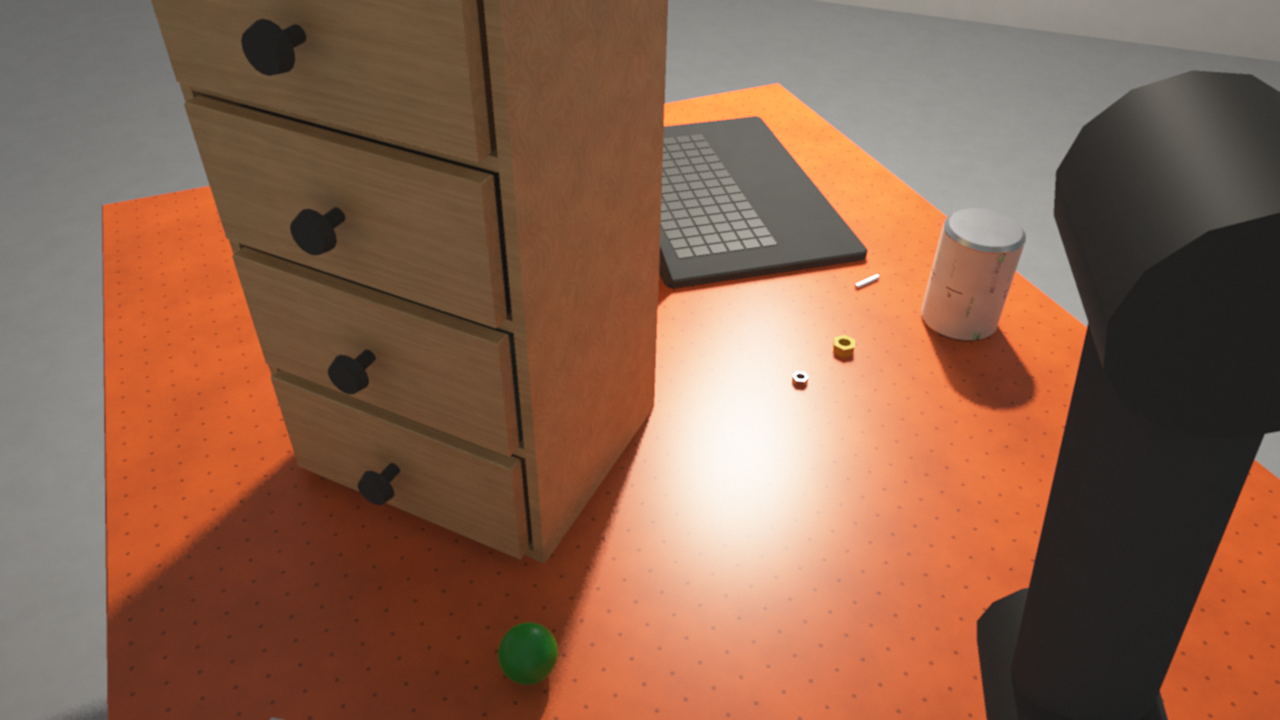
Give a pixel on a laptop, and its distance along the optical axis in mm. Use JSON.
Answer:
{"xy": [742, 207], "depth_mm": 1083}

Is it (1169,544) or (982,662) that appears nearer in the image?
(1169,544)

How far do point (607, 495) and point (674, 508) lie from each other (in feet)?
0.182

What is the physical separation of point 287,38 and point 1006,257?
0.641 meters

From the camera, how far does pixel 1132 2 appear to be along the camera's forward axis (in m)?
3.333

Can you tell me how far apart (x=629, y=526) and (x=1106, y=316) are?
519 millimetres

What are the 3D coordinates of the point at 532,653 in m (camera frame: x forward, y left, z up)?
(0.614, 0.070, -0.190)

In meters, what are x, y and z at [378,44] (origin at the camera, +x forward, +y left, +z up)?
(0.474, 0.131, 0.158)

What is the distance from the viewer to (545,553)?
0.709 m

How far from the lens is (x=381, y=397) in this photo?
658 mm

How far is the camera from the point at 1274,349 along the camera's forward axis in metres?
0.257

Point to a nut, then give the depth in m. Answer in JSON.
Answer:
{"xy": [843, 346], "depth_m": 0.899}

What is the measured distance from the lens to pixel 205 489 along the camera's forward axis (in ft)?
2.508

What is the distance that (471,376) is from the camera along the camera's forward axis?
599 millimetres

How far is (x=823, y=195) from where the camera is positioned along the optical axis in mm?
1108

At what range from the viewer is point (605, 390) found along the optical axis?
0.722 m

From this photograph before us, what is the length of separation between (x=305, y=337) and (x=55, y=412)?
1533mm

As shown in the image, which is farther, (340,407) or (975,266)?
(975,266)
